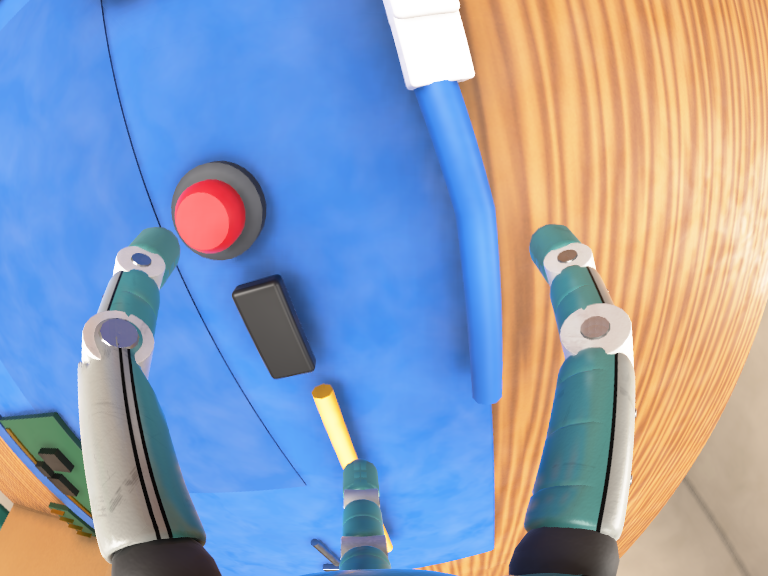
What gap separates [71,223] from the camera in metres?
0.158

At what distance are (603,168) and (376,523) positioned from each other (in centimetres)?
23.4

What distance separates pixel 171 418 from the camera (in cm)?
23.0

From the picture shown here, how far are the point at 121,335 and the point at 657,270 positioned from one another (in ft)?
1.055

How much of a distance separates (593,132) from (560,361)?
171 mm

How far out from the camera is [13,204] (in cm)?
14.3

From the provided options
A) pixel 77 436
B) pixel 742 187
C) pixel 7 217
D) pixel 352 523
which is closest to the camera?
pixel 352 523

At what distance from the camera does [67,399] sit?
0.218 meters

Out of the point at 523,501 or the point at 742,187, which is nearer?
the point at 742,187

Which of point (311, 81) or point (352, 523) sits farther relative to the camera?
point (311, 81)

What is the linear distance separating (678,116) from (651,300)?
0.150 metres

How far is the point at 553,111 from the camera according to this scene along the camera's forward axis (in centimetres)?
16.9

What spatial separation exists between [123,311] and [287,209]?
117mm

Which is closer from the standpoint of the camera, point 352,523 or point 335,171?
point 352,523

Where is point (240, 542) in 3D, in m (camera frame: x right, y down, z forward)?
(-0.180, 0.320, 0.335)

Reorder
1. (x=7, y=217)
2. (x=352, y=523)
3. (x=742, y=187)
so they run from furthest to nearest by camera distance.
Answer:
(x=742, y=187) → (x=7, y=217) → (x=352, y=523)

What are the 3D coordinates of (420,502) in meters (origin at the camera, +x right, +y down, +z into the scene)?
(0.036, 0.213, 0.304)

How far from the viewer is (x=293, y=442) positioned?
0.249 meters

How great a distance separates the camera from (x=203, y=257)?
18.0 cm

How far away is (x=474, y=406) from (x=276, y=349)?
5.96 inches

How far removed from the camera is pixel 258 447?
0.248m

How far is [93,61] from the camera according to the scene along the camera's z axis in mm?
120

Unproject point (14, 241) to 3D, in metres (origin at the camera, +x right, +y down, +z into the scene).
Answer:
(-0.273, -0.034, 0.154)
